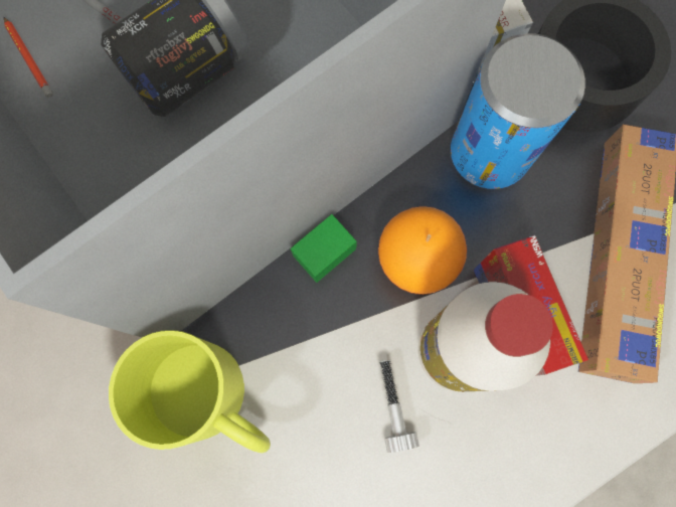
Q1. distance from the can at <515, 109> to the block at <324, 247>?
A. 41mm
B. 168mm
C. 83mm
A1. B.

Q2. Guess how far point <178, 50> is from the lens.
A. 240mm
B. 445mm
A2. B.

Q3. How far does the bottle at <486, 340> sit from the jar at <175, 49>?
A. 198mm
B. 479mm
C. 308mm
D. 127mm
A3. C.

